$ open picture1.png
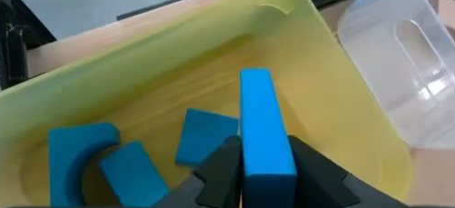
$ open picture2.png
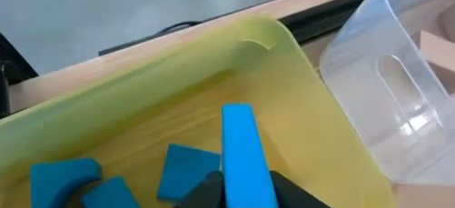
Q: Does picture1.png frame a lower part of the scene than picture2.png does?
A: yes
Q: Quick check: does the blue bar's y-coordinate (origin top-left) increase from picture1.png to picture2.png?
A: yes
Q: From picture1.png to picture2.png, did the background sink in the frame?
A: yes
